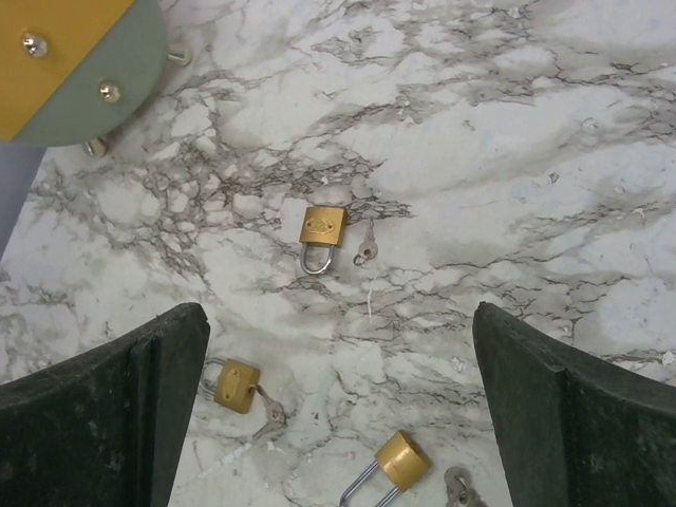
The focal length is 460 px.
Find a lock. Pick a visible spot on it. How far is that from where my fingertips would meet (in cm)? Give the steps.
Where the fingertips would meet: at (338, 314), depth ≈ 14.9 cm
Lock: at (231, 393), depth ≈ 36.9 cm
Forward = object depth - fingertip depth = 36.9 - 14.9 = 22.0 cm
Right of the fingertips ≈ -9.3 cm
Down from the fingertips ≈ 9.2 cm
Total distance = √(forward² + right² + down²) = √(22.0² + (-9.3)² + 9.2²) = 25.6 cm
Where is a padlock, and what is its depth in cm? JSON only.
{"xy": [324, 217], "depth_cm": 37.9}
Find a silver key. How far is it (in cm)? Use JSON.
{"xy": [369, 248], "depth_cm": 36.3}
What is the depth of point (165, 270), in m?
0.456
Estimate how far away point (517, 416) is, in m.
0.108
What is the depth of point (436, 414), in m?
0.308
